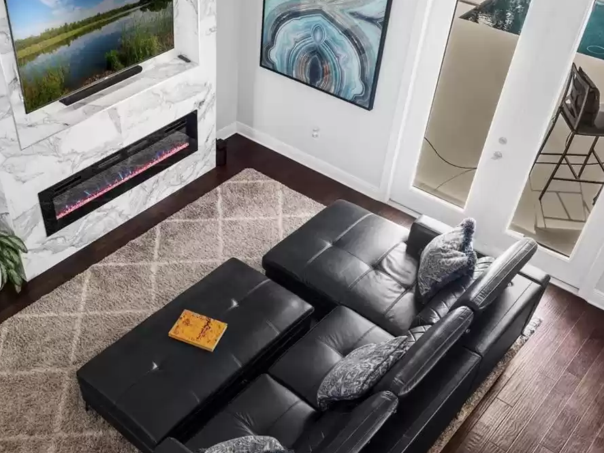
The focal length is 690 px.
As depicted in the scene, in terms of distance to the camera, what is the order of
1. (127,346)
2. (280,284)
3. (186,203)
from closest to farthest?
(127,346) < (280,284) < (186,203)

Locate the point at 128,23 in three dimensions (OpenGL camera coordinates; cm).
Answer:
(-136, 159, -534)

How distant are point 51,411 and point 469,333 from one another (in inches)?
106

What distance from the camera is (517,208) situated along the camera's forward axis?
237 inches

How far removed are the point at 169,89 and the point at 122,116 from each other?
0.54 metres

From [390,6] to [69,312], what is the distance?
3419mm

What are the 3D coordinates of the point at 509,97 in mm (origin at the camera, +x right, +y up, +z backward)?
(1491, 940, -5344)

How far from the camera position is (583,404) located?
4.90 m

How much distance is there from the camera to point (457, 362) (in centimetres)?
406

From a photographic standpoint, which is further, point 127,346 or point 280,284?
point 280,284

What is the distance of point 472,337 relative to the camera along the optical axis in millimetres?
4246

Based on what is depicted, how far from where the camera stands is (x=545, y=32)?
16.4 feet

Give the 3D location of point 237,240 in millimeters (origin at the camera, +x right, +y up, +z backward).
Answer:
(-551, -122, -5866)

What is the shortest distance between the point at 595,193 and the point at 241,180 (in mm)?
2970

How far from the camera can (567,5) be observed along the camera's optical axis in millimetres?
4837

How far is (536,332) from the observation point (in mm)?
5372

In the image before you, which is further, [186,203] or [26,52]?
[186,203]

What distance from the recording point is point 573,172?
599cm

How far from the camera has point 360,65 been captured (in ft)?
19.5

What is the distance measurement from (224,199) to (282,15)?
66.8 inches

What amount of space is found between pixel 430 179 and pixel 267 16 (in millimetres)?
2064

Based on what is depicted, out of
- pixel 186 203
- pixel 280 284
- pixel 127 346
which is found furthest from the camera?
pixel 186 203
